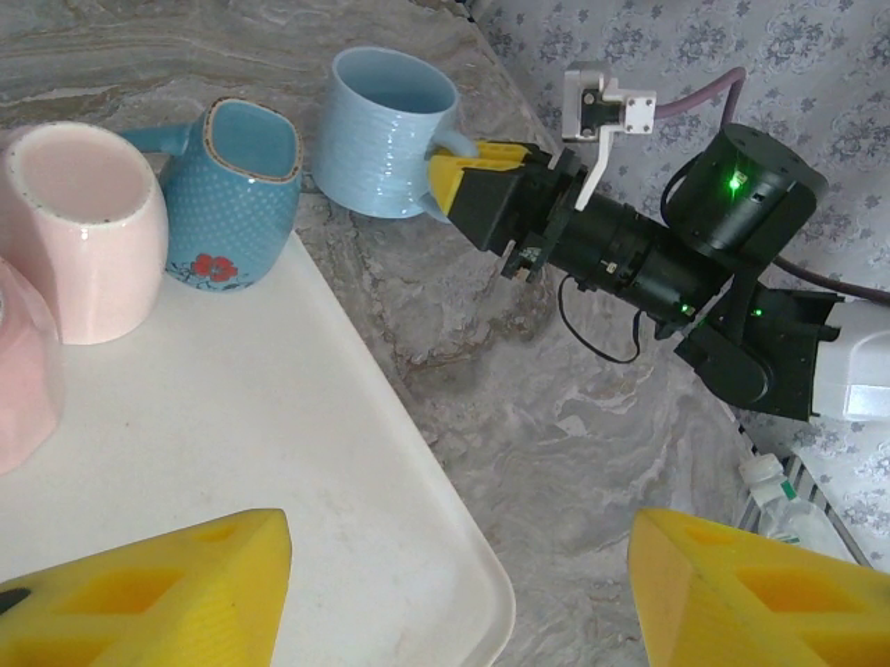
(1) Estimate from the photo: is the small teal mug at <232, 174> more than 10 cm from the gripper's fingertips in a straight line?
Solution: yes
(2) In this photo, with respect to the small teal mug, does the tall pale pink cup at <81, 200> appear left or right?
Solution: left
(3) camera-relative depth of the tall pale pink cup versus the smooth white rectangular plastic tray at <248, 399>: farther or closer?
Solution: closer
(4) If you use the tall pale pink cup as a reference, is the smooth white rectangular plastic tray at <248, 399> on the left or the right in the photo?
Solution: right
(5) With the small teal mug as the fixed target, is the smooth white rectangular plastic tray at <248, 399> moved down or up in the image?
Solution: up
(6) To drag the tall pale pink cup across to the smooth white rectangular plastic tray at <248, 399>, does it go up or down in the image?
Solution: down
